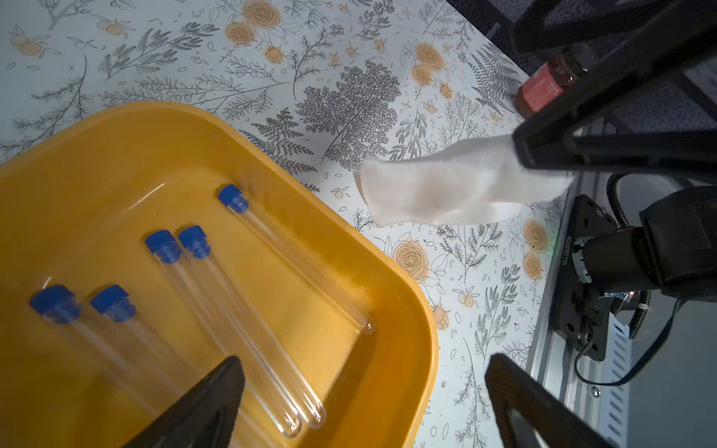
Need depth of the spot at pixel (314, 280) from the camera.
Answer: around 8.3 inches
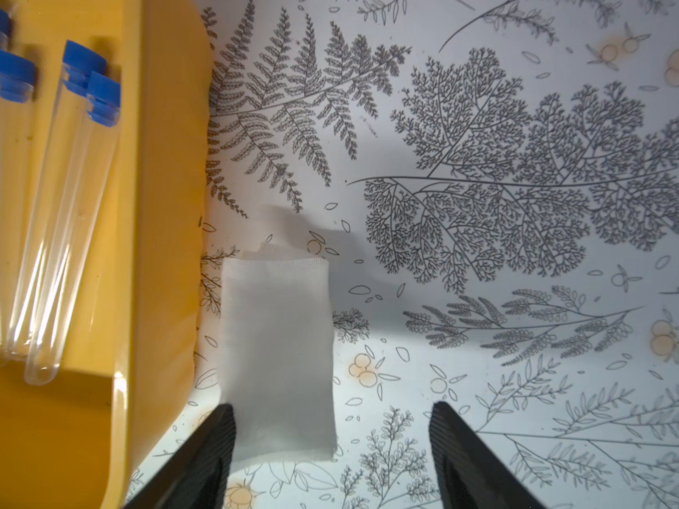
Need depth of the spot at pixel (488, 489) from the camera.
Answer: around 2.5 inches
